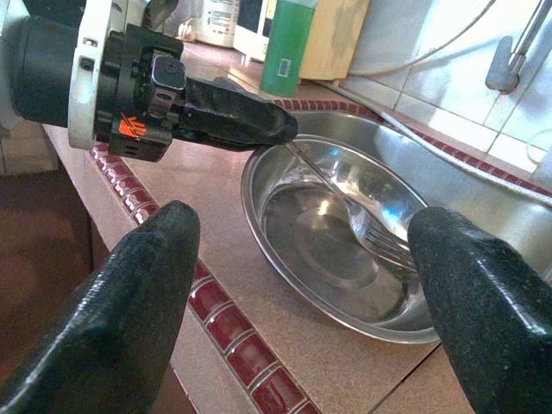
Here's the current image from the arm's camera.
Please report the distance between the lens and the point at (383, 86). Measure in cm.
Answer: 71.1
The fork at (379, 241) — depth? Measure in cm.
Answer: 24.9
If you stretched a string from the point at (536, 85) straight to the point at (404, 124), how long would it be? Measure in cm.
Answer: 19.3
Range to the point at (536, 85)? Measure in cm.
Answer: 52.5
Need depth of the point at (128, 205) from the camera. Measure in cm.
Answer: 24.3
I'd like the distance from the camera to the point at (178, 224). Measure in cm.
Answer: 8.7
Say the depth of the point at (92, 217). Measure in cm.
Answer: 31.5
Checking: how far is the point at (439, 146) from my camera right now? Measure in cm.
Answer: 56.8
